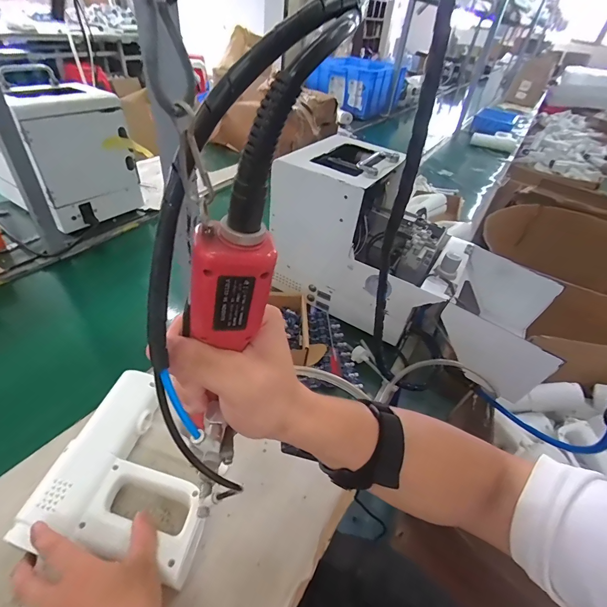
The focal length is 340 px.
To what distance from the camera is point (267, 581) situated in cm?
37.4

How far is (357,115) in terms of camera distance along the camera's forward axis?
5.724 ft

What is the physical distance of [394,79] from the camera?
1.924 meters

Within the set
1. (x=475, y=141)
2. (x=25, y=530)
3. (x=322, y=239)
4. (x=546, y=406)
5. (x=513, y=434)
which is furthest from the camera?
(x=475, y=141)

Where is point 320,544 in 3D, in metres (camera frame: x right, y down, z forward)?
(0.020, 0.287, 0.407)

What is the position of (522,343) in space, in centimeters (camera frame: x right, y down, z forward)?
(32.4, 5.9, 50.8)

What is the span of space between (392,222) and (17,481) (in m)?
0.527

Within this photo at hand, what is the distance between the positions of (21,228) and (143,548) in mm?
953

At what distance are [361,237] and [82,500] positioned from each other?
0.553 metres

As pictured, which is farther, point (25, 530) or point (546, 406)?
point (546, 406)

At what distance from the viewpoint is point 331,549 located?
0.490 metres

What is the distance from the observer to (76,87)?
781 millimetres

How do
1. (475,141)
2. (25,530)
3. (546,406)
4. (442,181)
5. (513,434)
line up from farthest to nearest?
(475,141), (442,181), (546,406), (513,434), (25,530)

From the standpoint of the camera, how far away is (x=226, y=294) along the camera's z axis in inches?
6.62

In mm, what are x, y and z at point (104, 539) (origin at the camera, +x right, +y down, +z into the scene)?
(-202, 239, 347)

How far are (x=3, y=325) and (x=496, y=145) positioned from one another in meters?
2.388

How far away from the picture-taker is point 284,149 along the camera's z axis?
3.933ft

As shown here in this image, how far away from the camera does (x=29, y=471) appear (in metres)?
0.419

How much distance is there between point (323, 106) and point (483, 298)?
3.142ft

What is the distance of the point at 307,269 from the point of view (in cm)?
64.9

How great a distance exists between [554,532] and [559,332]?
99.9 cm

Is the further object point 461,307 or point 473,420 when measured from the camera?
point 473,420

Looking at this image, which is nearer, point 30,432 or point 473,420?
point 30,432
